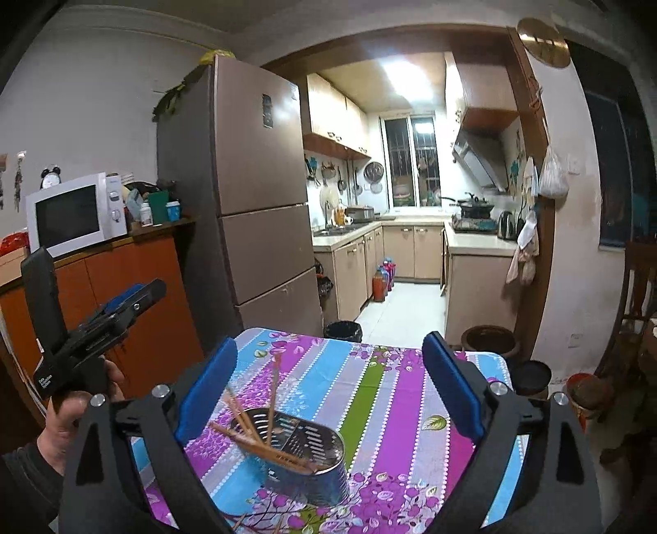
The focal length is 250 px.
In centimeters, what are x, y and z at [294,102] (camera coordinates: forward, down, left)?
(109.2, -88.7, 18.6)

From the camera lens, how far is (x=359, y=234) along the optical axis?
230.9 centimetres

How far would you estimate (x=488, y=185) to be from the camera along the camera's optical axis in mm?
1948

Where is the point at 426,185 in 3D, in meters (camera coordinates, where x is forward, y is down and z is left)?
(3.172, -1.191, -1.337)

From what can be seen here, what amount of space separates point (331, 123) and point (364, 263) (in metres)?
1.370

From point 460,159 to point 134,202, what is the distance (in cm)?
324.4

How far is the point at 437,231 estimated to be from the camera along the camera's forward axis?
2.751m

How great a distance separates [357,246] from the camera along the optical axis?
7.264 ft

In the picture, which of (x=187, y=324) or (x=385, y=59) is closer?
(x=187, y=324)

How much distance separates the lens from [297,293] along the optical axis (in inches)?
49.66

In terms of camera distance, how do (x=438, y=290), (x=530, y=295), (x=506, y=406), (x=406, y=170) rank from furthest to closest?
(x=406, y=170)
(x=438, y=290)
(x=530, y=295)
(x=506, y=406)

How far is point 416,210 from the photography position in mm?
3306

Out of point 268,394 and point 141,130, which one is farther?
point 141,130

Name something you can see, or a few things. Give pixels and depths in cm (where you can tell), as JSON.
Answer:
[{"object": "table", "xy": [394, 394], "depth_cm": 46.5}, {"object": "striped tablecloth", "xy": [382, 370], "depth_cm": 54.8}, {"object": "metal utensil holder", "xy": [304, 456]}]

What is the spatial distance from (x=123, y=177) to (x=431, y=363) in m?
1.325

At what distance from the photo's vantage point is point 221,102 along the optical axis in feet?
2.413

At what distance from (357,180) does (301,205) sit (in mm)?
2402

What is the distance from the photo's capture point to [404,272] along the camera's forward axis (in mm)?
3108
